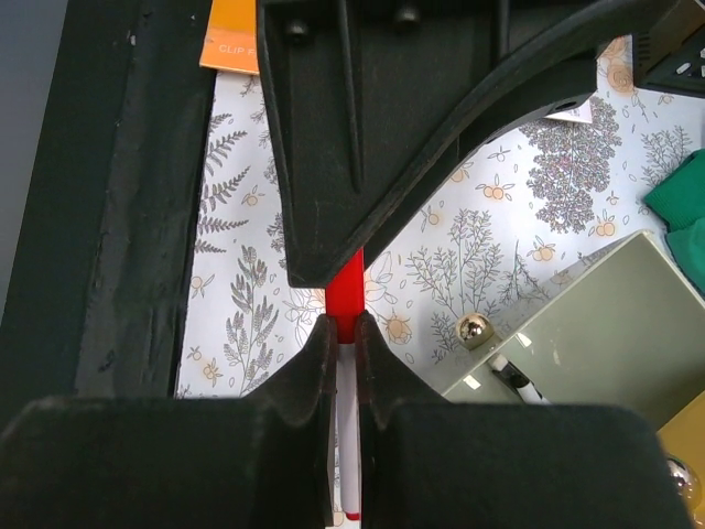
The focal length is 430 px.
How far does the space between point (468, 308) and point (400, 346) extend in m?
0.060

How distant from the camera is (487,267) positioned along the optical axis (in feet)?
1.092

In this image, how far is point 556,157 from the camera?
0.357 metres

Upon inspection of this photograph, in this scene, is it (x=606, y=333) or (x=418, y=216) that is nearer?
(x=606, y=333)

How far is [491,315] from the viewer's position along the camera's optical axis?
12.87 inches

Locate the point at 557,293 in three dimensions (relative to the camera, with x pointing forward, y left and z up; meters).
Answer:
(0.233, -0.111, -0.013)

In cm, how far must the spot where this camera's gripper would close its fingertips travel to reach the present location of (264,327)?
17.4

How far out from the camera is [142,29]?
0.347 meters

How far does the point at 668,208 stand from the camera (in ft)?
1.109

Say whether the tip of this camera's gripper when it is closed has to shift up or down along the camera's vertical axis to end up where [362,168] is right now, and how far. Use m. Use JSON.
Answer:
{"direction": "up", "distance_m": 0.048}

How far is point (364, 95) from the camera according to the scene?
12.1cm

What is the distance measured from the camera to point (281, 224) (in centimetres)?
32.6

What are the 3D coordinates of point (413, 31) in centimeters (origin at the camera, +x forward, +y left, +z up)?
(11.5, -1.6, 6.4)

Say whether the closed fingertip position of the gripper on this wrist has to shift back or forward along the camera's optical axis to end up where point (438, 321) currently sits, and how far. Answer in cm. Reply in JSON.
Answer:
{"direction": "forward", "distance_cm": 17.2}

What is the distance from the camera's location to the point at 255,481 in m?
0.034

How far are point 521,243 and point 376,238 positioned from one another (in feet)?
0.692

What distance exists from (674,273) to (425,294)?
6.02 inches

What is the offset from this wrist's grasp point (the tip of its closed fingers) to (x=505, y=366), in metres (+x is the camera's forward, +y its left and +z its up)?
(0.134, -0.101, -0.045)

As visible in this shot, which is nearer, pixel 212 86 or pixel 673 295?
pixel 673 295

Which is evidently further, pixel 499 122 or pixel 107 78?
pixel 107 78

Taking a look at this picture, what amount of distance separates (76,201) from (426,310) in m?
0.271

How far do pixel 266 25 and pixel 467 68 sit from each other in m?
0.054

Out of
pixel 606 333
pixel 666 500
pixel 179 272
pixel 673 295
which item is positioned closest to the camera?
pixel 666 500

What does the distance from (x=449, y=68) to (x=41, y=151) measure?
13.07 inches

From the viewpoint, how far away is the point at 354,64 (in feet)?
0.372

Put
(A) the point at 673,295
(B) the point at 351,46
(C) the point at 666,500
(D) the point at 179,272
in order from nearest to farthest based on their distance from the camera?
(C) the point at 666,500
(B) the point at 351,46
(A) the point at 673,295
(D) the point at 179,272

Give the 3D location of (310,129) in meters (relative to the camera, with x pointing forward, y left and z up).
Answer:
(0.125, 0.012, 0.041)
